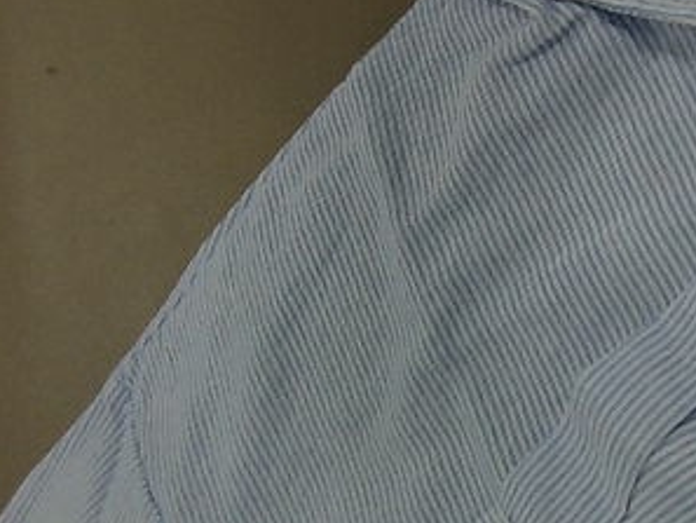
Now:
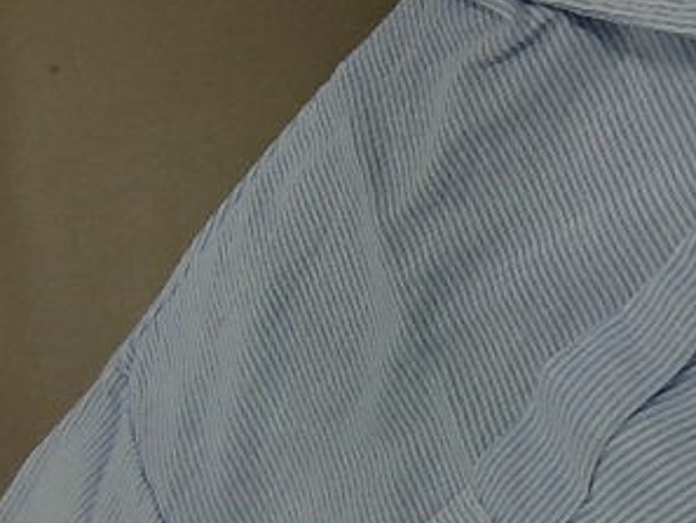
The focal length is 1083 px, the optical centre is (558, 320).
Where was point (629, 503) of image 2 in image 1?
[670, 521]
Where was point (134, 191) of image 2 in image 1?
[136, 197]
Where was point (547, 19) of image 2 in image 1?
[576, 16]
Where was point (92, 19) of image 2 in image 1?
[91, 20]
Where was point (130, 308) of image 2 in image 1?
[132, 320]
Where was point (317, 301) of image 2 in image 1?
[333, 311]
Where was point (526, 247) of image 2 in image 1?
[555, 254]
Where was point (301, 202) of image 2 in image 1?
[315, 209]
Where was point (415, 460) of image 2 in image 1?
[440, 477]
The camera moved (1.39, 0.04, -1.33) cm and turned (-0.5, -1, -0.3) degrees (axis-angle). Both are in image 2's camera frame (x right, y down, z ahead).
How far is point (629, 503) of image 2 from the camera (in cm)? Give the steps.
Same point in image 1: (670, 521)
Lens distortion: small
Corrected for the turn = (670, 521) rotated by (0.5, 1, 0.3) degrees = (688, 512)
Disparity in x = 688 - 629 = 59 px
Pixels from centre = 688 - 558 = 130 px
Depth = (focal length * move right - pixels from centre * move ahead) / disparity = (1083 * 1.39 - 130 * (-1.33)) / 59 = (1505.37 - (-172.9)) / 59 = 1678.27 / 59 = 28.4 cm
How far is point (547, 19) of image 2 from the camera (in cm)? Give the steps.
Same point in image 1: (576, 16)
Lens distortion: small
Corrected for the turn = (576, 16) rotated by (0.5, 1, 0.3) degrees = (597, 6)
Disparity in x = 597 - 547 = 50 px
Pixels from centre = 597 - 558 = 39 px
Depth = (focal length * move right - pixels from centre * move ahead) / disparity = (1083 * 1.39 - 39 * (-1.33)) / 50 = (1505.37 - (-51.87)) / 50 = 1557.24 / 50 = 31.1 cm
